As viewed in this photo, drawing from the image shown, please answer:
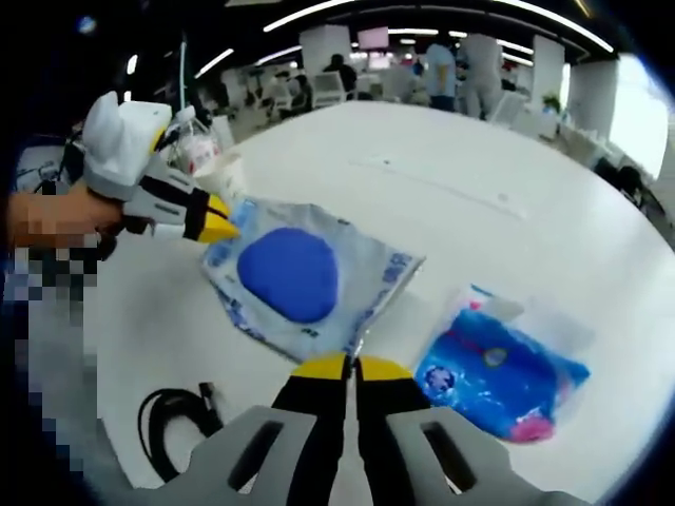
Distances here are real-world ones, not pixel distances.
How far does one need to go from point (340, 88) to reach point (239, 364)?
121.99 inches

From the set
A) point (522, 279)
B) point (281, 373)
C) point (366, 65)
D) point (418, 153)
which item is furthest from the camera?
point (366, 65)

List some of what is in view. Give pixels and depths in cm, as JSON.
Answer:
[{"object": "blue packet", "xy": [501, 374], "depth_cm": 11.5}]

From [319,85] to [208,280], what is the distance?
10.301 ft

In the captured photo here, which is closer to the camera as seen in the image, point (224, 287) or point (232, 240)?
point (224, 287)

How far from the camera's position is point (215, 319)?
18.2cm

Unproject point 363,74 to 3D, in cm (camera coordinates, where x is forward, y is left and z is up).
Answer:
(248.6, -24.0, 269.3)

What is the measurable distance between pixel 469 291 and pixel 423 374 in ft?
0.295

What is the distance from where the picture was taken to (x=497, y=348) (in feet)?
0.381

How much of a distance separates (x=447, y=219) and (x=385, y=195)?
88 millimetres

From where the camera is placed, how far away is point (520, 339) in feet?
0.339

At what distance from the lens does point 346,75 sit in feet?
7.476

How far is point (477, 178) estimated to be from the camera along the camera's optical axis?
0.998ft

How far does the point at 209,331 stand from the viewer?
0.174 metres

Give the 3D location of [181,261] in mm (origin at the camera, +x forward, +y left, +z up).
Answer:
(242, 223, -7)

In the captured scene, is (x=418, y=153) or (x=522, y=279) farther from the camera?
(x=418, y=153)

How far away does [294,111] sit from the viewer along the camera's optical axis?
9.990 feet

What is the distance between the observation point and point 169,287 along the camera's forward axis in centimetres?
21.5
